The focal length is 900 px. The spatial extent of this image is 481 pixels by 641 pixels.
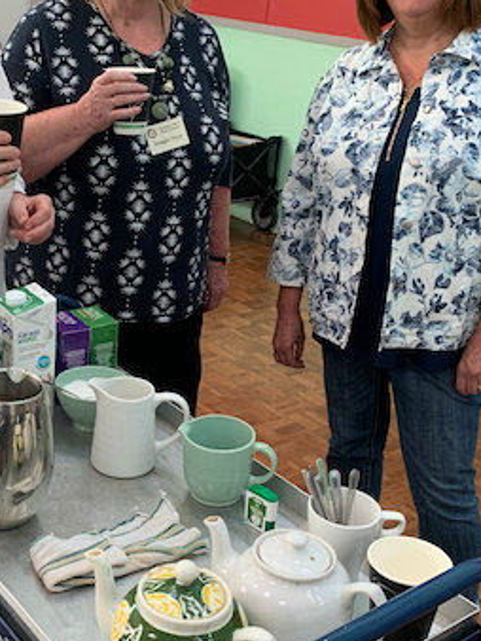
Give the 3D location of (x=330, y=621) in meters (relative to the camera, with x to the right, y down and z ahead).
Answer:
(0.09, 0.31, 0.95)

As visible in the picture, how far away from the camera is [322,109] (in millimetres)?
1854

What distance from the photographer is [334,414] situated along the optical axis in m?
2.02

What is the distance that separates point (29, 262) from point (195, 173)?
394mm

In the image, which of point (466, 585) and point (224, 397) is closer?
point (466, 585)

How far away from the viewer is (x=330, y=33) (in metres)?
5.00

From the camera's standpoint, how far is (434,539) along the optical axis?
185 cm

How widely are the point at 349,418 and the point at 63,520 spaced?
3.13ft

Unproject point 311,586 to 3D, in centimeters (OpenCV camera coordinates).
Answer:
(7, 28, 94)

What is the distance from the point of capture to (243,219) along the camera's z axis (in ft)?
18.9

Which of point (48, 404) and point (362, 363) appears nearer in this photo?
point (48, 404)

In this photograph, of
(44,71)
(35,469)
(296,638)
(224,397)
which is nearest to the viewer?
(296,638)

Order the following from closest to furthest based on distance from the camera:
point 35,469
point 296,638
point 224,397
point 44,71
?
point 296,638 → point 35,469 → point 44,71 → point 224,397

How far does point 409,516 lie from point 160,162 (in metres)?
1.48

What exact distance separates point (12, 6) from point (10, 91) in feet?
17.3

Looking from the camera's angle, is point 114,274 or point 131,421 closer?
point 131,421

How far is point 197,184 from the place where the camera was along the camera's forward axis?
6.10 feet

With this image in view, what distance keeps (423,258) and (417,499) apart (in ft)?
1.67

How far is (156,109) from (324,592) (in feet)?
3.63

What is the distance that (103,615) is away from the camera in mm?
966

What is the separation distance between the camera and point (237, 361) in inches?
146

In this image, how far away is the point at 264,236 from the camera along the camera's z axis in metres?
5.47

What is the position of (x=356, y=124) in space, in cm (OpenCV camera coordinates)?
(22, -38, 177)
